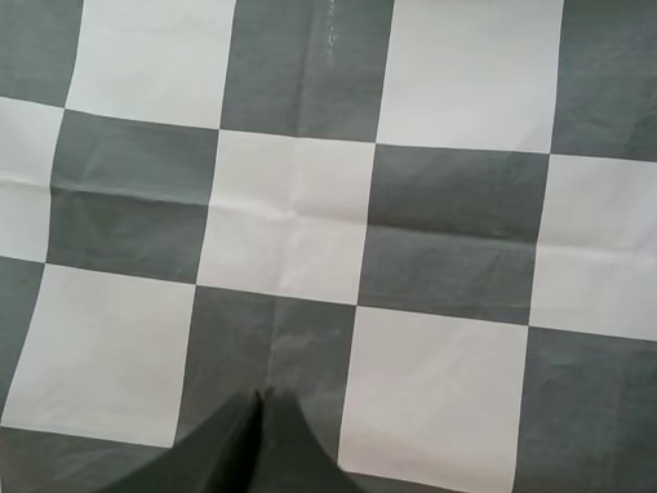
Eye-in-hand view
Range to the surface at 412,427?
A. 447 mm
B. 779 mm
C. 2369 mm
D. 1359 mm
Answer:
A
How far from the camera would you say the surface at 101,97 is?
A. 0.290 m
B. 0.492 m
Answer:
B
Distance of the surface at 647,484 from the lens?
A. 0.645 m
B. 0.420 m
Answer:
B
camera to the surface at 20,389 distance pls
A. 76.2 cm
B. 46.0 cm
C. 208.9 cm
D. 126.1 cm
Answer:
B
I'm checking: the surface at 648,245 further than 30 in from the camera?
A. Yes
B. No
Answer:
B
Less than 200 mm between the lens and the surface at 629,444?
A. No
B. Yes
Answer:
A
